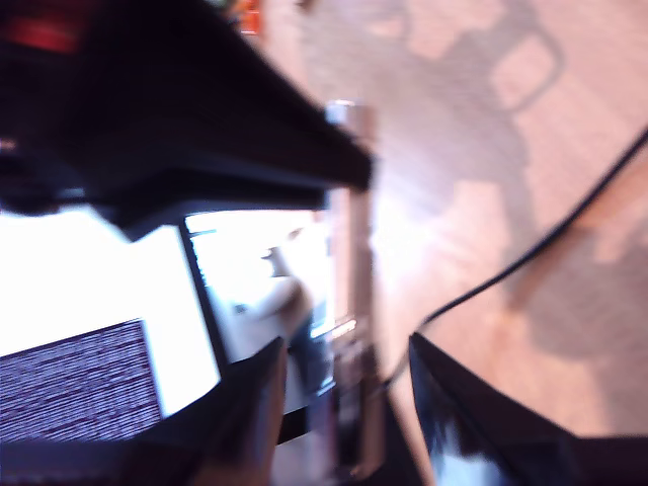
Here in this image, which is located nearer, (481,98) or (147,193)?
(147,193)

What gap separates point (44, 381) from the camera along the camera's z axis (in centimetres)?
35.3

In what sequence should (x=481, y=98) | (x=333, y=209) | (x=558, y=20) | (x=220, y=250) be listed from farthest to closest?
1. (x=220, y=250)
2. (x=481, y=98)
3. (x=558, y=20)
4. (x=333, y=209)

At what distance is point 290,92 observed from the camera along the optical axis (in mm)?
127

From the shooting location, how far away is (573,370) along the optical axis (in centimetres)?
23.2

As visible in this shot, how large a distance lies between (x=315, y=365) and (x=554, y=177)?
1.165ft

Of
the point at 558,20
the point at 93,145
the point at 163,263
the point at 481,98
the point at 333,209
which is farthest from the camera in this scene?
the point at 163,263

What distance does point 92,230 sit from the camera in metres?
0.422

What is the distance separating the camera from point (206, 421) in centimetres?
8.6

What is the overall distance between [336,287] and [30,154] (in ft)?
0.258

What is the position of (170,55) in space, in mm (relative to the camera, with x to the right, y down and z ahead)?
(-42, -51, 118)

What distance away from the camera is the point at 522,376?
26.2cm

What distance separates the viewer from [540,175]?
22.9 centimetres

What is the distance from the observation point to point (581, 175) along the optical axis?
0.690 feet

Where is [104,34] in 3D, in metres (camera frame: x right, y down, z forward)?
(-0.052, -0.049, 0.103)

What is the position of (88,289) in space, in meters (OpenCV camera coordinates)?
(-0.212, 0.032, 0.396)

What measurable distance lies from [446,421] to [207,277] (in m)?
0.361

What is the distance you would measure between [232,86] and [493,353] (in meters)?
0.224

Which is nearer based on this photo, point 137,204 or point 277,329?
point 137,204

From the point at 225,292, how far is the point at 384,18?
1.296 feet

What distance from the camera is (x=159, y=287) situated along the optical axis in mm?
412

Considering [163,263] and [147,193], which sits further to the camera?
[163,263]

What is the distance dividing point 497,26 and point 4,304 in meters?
0.408
